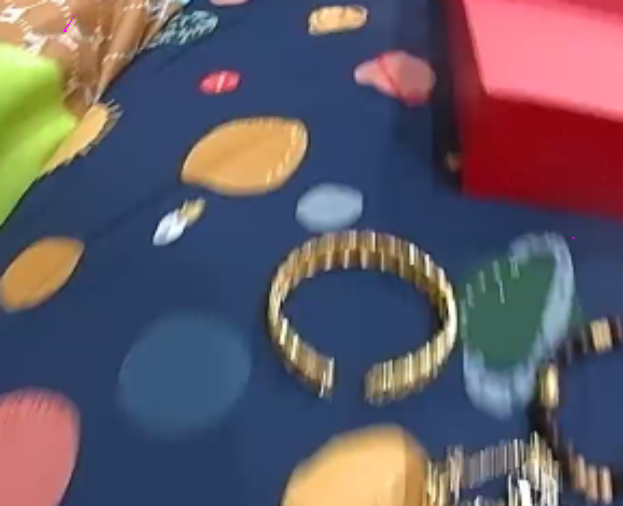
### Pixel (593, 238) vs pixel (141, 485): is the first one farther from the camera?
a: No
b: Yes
b: Yes

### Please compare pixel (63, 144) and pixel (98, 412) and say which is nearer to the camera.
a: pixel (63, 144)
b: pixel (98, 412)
b: pixel (98, 412)

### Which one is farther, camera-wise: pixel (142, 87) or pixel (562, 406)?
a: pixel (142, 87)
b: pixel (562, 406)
a: pixel (142, 87)

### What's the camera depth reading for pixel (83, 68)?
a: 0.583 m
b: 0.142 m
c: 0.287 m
c: 0.287 m

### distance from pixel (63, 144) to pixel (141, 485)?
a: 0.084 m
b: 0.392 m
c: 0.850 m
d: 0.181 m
d: 0.181 m

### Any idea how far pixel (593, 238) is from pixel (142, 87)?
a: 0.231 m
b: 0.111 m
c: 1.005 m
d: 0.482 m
a: 0.231 m

